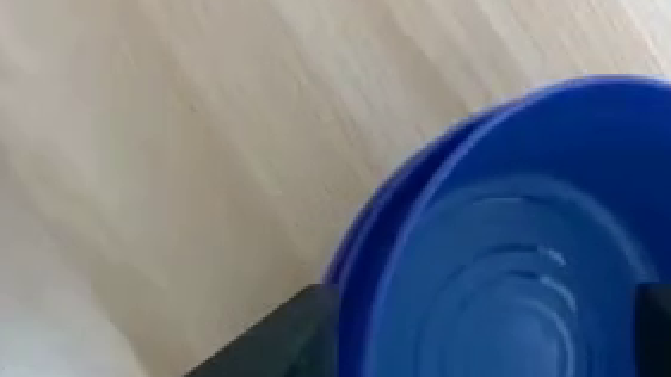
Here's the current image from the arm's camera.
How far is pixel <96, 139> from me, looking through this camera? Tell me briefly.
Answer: 19.6 cm or so.
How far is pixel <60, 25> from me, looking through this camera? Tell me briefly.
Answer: 19.8 cm or so.
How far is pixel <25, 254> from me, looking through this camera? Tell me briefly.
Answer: 32.8 cm or so.
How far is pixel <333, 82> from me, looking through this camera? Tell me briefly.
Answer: 20.8 cm or so.
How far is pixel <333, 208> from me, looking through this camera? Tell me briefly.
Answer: 20.4 cm or so.
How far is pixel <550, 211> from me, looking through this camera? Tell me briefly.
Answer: 18.5 cm or so.
